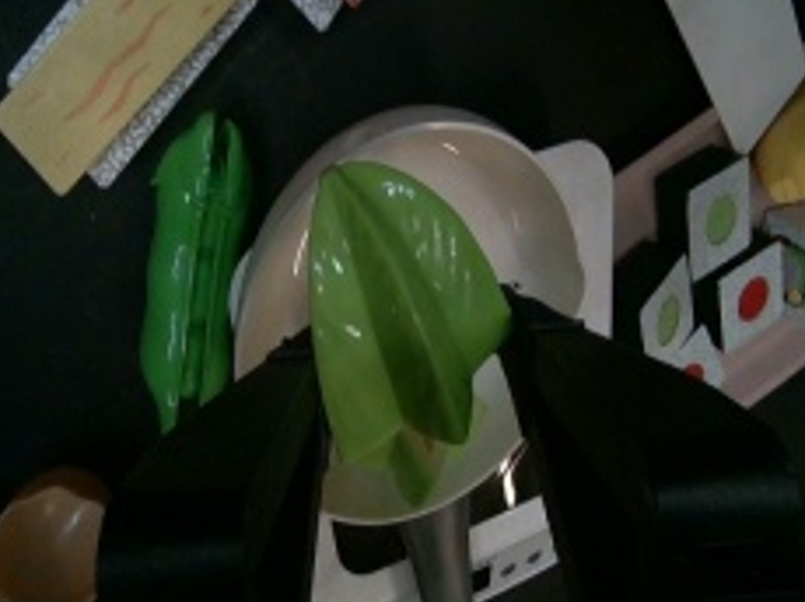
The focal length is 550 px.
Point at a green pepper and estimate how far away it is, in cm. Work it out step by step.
Position in the image: (204, 183)
Endpoints: (147, 267), (231, 275)
Size in pixels = sqrt((231 - 147)^2 + (275 - 267)^2) = 84 px
Real size ≈ 2.8 cm
Distance from the camera = focal length * real size / size in pixels = 550 * 2.8 / 84 = 18.3 cm
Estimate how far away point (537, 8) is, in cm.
22.1
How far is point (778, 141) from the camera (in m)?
0.25
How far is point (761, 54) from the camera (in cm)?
24.7
